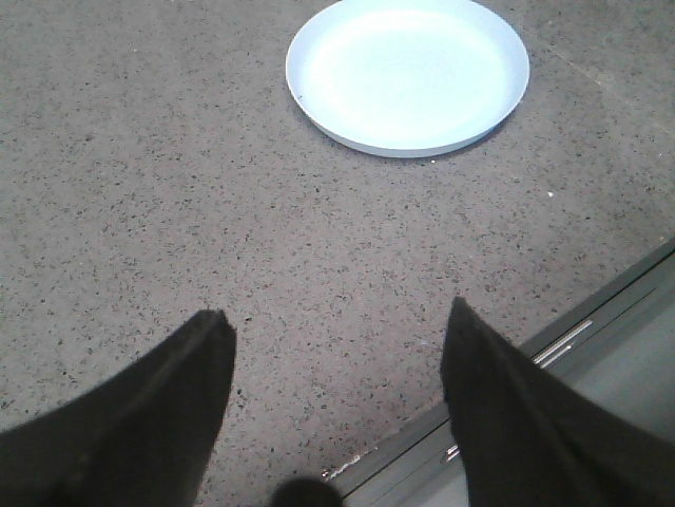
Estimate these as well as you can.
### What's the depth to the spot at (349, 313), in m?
0.304

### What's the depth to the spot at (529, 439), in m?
0.080

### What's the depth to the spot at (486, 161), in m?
0.363

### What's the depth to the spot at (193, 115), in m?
0.402

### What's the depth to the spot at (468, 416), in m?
0.104

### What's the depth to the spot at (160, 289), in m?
0.318

